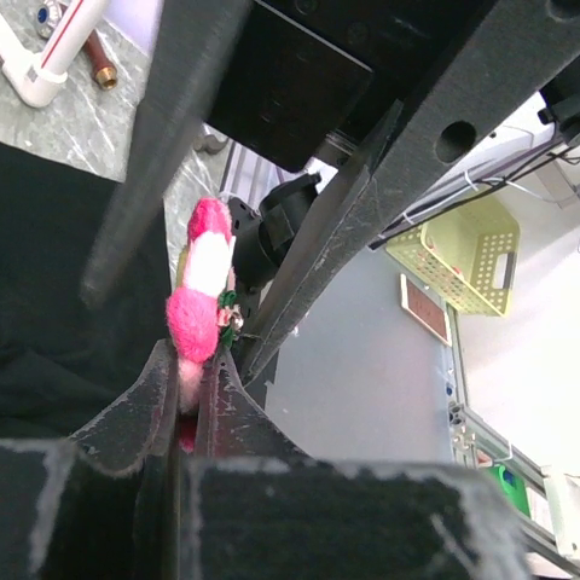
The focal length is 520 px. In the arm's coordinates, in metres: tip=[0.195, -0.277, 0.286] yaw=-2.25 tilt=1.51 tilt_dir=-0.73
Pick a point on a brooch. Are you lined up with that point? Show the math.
Brooch: at (201, 290)
Going straight down, the gripper lands at: (199, 354)
Gap right in the picture ~ -0.019 m
Gap up in the picture ~ 0.000 m
Picture right, in the arm's axes = (cos(yaw), sin(yaw)) = (cos(-2.25), sin(-2.25)) = (-0.628, -0.778)
Picture up, in the arm's axes = (-sin(yaw), cos(yaw)) = (0.778, -0.628)
Move = gap right * picture right + gap up * picture up = -0.019 * (-0.628, -0.778) + 0.000 * (0.778, -0.628) = (0.012, 0.015) m
New position = tip + move = (0.195, -0.277) + (0.012, 0.015) = (0.207, -0.262) m
Length of the move = sqrt(0.012**2 + 0.015**2) = 0.019 m
Lined up (within 0.02 m)? 0.019 < 0.02, so yes
